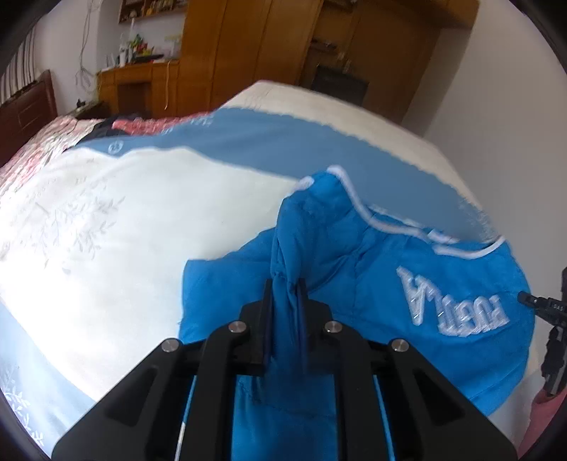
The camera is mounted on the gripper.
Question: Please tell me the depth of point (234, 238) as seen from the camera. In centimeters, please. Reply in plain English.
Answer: Maybe 22.6 centimeters.

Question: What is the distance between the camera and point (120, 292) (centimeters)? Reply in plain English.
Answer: Maybe 15.4 centimeters.

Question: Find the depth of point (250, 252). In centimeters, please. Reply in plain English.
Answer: 16.1 centimeters, roughly.

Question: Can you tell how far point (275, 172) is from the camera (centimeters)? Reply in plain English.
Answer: Estimated at 32.1 centimeters.

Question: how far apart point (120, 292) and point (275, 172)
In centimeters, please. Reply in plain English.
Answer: approx 26.2 centimeters

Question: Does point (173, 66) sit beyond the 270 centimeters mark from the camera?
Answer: No

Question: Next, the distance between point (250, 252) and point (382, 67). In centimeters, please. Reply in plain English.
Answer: The distance is about 260.1 centimeters.

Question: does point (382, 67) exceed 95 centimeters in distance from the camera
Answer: Yes

